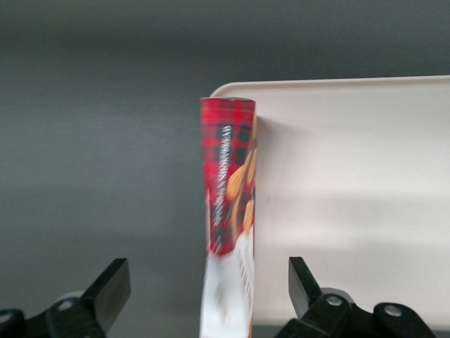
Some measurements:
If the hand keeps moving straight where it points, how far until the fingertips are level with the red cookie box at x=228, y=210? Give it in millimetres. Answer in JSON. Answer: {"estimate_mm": 47}
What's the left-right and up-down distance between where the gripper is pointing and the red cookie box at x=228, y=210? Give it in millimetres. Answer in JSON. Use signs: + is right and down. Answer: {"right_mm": 13, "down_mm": -16}
